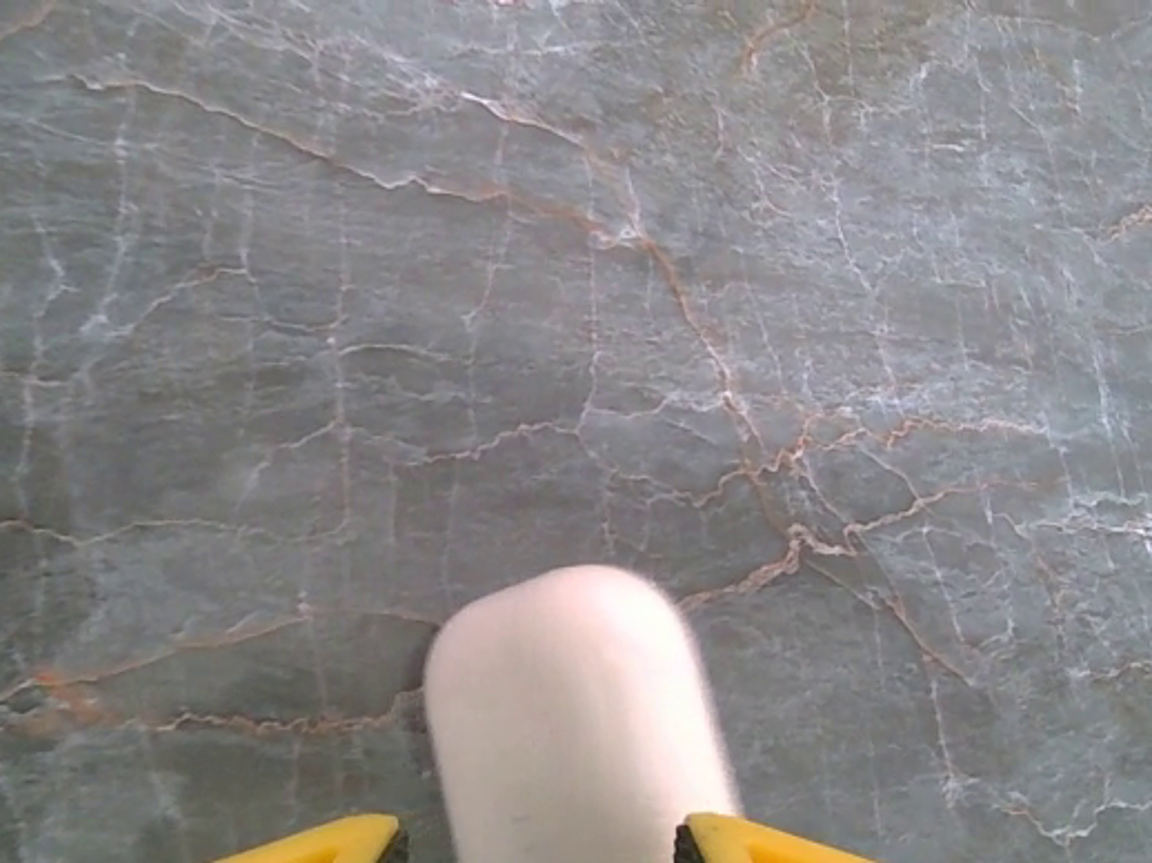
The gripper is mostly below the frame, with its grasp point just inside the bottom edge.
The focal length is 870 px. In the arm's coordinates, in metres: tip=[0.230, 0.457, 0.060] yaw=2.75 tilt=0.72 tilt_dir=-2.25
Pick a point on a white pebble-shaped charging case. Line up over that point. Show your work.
White pebble-shaped charging case: pixel (565, 779)
Spot straight below the gripper: (484, 823)
Gap right in the image ≈ 0.010 m
Gap up in the image ≈ 0.006 m
Image right, in the arm's axes = (cos(yaw), sin(yaw)) = (cos(2.75), sin(2.75)) = (-0.924, 0.382)
Image up, in the arm's axes = (-sin(yaw), cos(yaw)) = (-0.382, -0.924)
Move = gap right * image right + gap up * image up = 0.010 * (-0.924, 0.382) + 0.006 * (-0.382, -0.924) = (-0.012, -0.002) m
New position = tip + move = (0.230, 0.457) + (-0.012, -0.002) = (0.218, 0.455) m
Length of the move = sqrt((-0.012)^2 + (-0.002)^2) = 0.012 m
Already lined up (within 0.02 m)? 0.012 < 0.02, so yes
